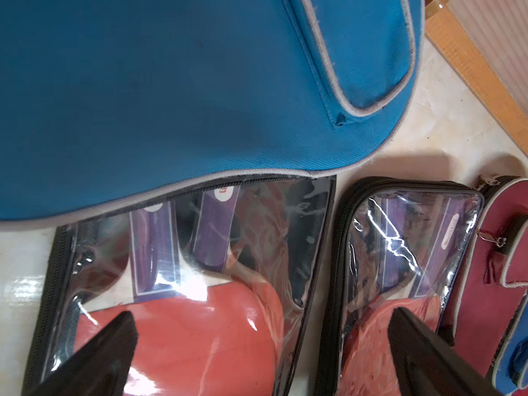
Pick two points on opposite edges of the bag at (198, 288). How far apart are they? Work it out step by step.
Actual size: about 17.8 cm
Edges: (49, 263), (309, 307)
Apparent size = sqrt((309 - 49)^2 + (307 - 263)^2) = 264 px
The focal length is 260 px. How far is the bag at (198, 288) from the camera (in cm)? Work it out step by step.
Distance from the camera = focal length * actual size / apparent size = 260 * 17.8 / 264 = 17.5 cm
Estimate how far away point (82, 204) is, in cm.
9.5
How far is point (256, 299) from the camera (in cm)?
18.4
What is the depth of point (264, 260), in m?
0.19
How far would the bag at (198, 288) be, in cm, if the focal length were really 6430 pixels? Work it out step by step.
Distance from the camera = focal length * actual size / apparent size = 6430 * 17.8 / 264 = 433.5 cm
